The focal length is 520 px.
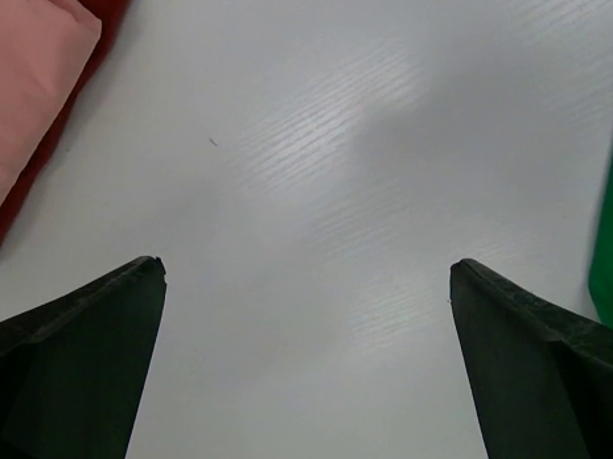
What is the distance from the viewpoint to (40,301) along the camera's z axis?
1.320ft

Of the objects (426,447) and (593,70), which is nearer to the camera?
(593,70)

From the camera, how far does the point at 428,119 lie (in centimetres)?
29.9

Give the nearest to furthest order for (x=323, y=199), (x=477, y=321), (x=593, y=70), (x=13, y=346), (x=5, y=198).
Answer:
(x=13, y=346), (x=477, y=321), (x=593, y=70), (x=323, y=199), (x=5, y=198)

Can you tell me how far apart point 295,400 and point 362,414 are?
0.049 metres

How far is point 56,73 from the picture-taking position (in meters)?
0.295

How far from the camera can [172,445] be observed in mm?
411

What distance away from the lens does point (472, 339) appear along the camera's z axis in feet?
0.423

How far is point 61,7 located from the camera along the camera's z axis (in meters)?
0.289

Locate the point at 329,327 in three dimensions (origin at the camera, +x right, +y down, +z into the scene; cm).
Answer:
(1.6, 6.6, 35.1)

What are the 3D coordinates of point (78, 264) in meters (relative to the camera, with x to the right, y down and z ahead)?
(-0.166, 0.025, 0.385)

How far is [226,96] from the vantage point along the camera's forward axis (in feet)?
1.064

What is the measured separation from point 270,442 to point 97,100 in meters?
0.272

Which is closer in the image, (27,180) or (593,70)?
(593,70)

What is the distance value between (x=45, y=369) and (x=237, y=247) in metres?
0.261

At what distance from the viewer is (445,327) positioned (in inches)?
13.07

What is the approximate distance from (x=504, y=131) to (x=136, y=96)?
0.761ft

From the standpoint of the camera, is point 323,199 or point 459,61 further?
point 323,199

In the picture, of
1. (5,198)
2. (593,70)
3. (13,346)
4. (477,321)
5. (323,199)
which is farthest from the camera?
(5,198)

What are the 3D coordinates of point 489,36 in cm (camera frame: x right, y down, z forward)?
(10.2, -10.8, 27.9)

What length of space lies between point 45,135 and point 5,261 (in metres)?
0.117

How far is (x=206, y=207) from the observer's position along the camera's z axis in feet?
1.143

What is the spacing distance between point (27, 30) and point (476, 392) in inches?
11.56
